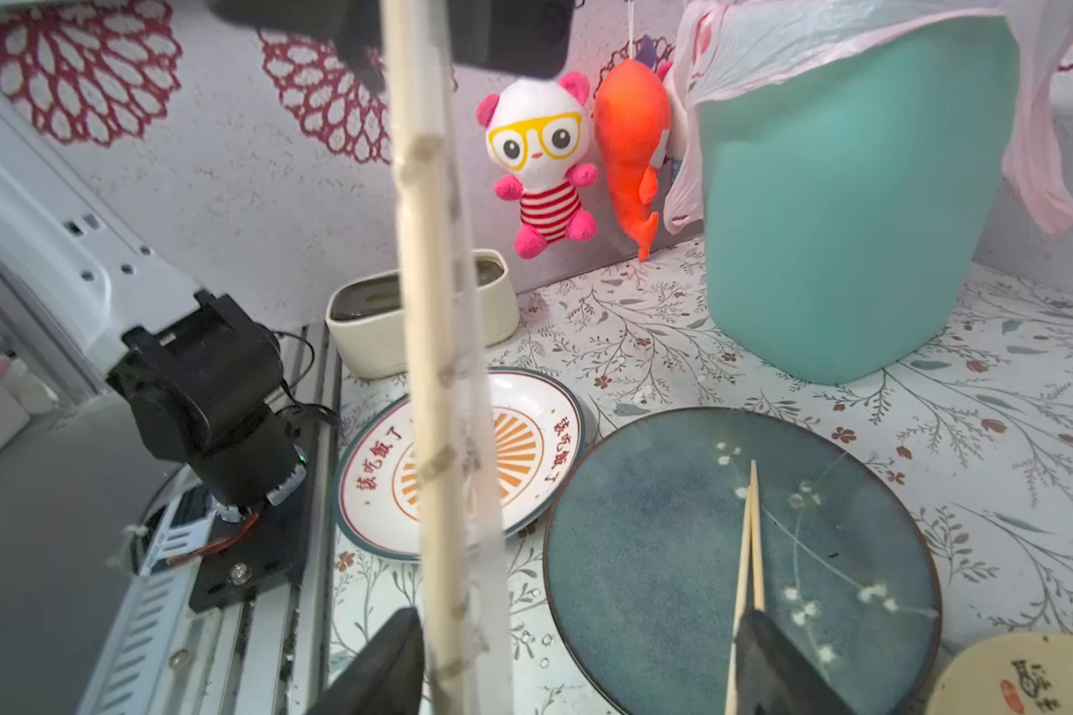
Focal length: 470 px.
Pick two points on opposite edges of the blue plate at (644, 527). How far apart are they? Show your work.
Real size ≈ 20.8 cm
Edge pixels: (551, 608), (924, 543)
Size in pixels = √((924 - 551)² + (608 - 543)²) = 379 px
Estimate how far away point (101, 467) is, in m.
0.456
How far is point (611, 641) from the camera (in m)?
0.251
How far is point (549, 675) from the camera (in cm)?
25.7
